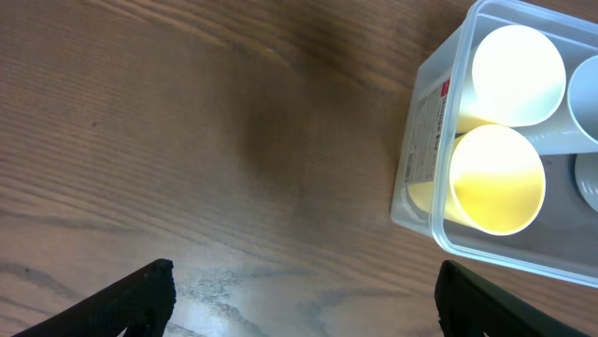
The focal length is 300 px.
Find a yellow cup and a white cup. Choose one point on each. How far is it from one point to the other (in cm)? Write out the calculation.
Yellow cup: at (497, 179), depth ≈ 24.2 cm
White cup: at (516, 78), depth ≈ 22.4 cm
Offset across the image ≈ 7.6 cm
Depth offset = 24.2 - 22.4 = 1.8 cm
Distance = sqrt(offset across the image^2 + depth offset^2) = sqrt(7.6^2 + 1.8^2) = 7.8 cm
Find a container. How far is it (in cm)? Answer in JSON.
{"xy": [551, 249], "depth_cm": 31.0}
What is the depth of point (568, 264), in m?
0.311
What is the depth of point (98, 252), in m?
0.255
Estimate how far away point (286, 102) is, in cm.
28.8
